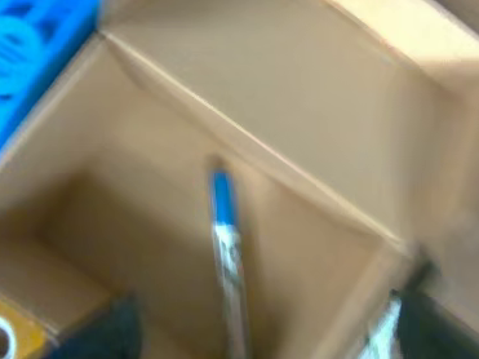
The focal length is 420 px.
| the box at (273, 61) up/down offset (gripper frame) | up 2 cm |
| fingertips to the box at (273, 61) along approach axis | 17 cm |
